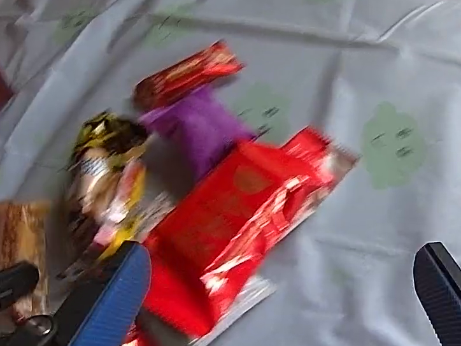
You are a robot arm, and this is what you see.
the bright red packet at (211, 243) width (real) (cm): 5
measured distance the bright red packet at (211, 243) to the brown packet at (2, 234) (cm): 12
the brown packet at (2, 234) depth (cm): 18
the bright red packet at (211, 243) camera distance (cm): 18
